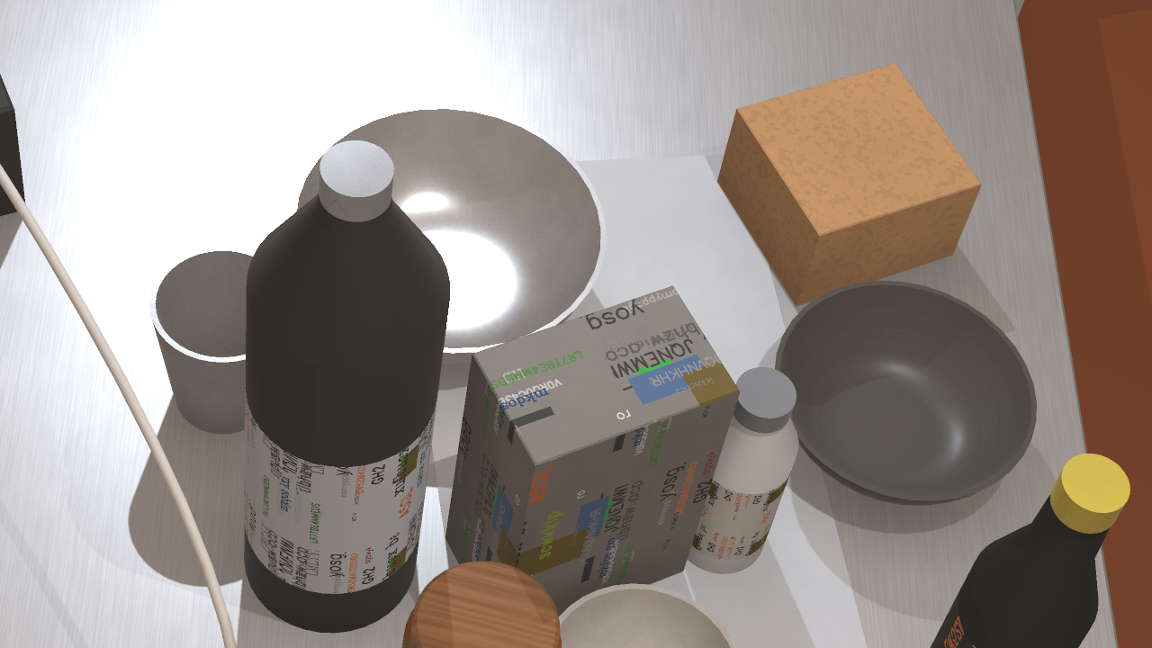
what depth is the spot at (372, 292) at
I'd say 94.8 centimeters.
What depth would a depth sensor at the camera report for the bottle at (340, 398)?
Maybe 97.9 centimeters.
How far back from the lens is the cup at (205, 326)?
121.4 centimeters, roughly.
